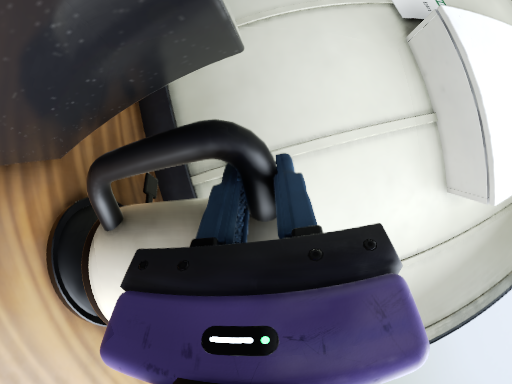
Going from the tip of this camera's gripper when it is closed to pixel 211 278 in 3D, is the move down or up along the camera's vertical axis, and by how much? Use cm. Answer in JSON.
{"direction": "down", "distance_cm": 4.0}

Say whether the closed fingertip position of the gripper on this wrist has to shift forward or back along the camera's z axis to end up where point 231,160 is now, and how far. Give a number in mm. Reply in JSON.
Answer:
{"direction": "back", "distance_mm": 37}

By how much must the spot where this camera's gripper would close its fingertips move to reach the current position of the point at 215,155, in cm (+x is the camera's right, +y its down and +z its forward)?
(-2.6, -0.7, -3.9)

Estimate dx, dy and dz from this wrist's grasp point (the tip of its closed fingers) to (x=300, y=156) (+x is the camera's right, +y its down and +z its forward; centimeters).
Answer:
(7.9, -5.2, 22.5)

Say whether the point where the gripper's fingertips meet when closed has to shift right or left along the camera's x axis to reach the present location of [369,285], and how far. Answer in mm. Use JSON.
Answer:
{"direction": "right", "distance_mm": 26}

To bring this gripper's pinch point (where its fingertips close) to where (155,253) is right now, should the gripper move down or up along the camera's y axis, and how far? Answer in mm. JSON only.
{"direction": "down", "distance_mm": 37}

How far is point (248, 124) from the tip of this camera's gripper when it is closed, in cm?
25.7

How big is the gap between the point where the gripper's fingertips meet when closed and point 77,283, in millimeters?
247

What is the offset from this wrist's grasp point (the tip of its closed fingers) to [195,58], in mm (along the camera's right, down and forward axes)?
(-46, -81, -29)

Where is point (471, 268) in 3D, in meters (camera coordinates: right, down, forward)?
(0.621, 0.220, 0.345)

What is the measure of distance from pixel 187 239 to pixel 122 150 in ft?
0.250

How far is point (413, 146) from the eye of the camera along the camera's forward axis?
13.24 inches

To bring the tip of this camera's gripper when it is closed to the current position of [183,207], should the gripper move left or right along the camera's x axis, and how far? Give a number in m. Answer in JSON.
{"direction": "left", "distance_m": 0.064}

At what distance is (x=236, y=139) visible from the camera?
0.361 ft

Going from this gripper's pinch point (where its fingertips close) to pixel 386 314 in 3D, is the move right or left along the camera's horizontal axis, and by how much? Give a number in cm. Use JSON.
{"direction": "right", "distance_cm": 2.8}

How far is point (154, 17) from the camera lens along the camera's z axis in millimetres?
69

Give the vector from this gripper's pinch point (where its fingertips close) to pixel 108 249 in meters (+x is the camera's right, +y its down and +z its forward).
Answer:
(-0.128, 0.062, -0.011)

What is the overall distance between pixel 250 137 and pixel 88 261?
6.94 inches

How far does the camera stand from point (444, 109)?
0.275 metres

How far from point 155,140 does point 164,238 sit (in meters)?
0.072
